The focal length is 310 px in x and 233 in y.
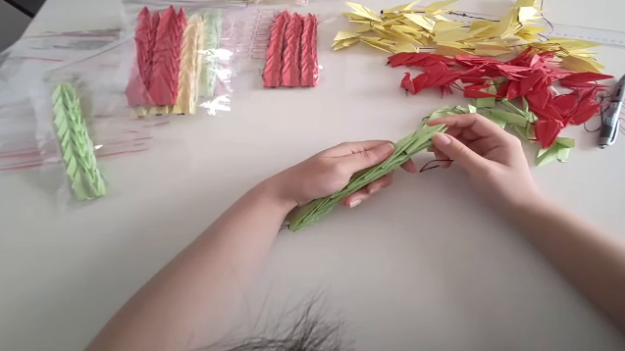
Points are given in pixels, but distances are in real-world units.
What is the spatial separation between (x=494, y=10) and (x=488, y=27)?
0.077 m

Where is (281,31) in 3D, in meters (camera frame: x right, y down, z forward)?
(-0.047, -0.265, 0.395)

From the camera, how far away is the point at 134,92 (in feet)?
1.194

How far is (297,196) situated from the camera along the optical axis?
286 mm

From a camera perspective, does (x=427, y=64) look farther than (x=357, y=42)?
No

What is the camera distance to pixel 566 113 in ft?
0.947

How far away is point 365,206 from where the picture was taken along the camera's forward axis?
328mm

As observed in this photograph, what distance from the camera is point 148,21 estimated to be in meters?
0.371

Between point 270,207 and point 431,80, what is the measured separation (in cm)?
24.9

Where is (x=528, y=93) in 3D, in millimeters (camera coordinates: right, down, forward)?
(243, -117, 304)

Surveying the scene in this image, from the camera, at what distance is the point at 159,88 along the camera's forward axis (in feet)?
1.175

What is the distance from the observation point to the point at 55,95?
0.396 m

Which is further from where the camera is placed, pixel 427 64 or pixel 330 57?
pixel 330 57

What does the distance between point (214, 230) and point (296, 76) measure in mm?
244

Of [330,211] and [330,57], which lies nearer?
[330,211]

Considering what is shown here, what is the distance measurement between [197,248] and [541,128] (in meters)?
0.359

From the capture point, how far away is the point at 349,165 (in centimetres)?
27.8

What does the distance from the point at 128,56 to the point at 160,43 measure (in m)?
0.045

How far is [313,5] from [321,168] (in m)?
0.361

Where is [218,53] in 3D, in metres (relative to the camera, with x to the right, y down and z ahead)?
(-0.126, -0.211, 0.388)

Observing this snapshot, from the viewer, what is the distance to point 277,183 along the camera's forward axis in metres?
0.291
